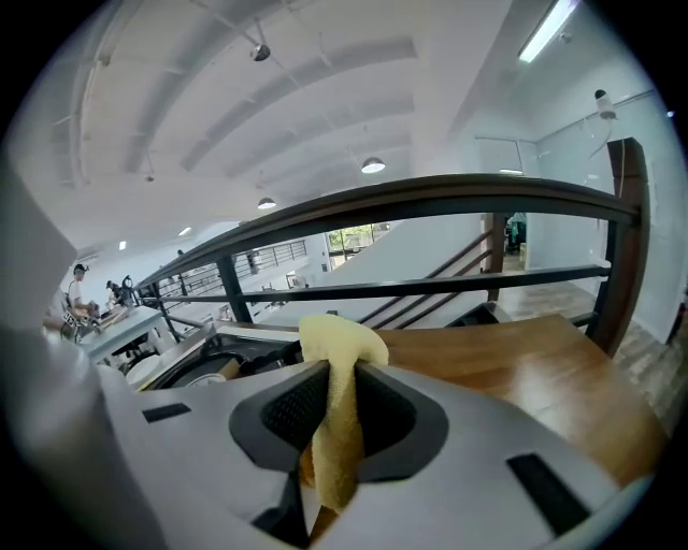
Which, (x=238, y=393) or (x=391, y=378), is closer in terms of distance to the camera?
(x=238, y=393)

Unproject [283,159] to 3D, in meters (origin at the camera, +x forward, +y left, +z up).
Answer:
(4.055, 1.778, 3.630)

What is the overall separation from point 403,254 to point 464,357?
1906 millimetres

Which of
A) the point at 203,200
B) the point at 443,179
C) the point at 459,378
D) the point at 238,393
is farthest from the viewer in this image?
the point at 203,200

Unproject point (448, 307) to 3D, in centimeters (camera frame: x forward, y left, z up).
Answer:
(184.2, -137.0, -36.3)

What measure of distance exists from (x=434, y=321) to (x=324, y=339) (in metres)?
2.27

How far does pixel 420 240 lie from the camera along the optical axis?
1.86 meters

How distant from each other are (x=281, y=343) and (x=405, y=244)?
201.3cm

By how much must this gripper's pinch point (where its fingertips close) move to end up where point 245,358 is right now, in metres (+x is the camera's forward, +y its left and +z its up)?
(0.059, 0.109, -0.041)

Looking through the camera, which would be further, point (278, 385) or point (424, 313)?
point (424, 313)

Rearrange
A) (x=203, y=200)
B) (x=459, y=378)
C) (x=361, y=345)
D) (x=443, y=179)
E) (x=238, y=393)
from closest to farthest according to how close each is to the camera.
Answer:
(x=238, y=393)
(x=361, y=345)
(x=459, y=378)
(x=443, y=179)
(x=203, y=200)

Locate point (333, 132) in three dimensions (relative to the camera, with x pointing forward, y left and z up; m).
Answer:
(3.339, 0.219, 3.827)

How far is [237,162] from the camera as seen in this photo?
3525 millimetres

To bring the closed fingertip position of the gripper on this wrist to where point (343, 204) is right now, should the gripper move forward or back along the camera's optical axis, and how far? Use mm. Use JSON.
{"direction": "forward", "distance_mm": 206}

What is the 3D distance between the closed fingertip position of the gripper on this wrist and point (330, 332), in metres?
0.02

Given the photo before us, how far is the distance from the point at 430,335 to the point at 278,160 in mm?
5690

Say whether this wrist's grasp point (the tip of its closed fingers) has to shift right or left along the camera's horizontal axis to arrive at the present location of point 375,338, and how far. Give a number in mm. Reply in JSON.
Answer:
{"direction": "right", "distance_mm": 33}

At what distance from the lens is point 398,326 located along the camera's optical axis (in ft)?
7.22

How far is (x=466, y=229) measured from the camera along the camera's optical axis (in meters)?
1.65

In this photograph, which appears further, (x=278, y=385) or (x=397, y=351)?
(x=397, y=351)

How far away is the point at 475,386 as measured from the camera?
0.496ft

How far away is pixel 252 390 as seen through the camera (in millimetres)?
60

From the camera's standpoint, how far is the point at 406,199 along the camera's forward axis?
0.904ft

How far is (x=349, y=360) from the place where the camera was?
0.10m

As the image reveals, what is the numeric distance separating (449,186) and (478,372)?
12.37 inches

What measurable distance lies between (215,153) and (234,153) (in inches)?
20.03

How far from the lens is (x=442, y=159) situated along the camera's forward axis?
250.4cm
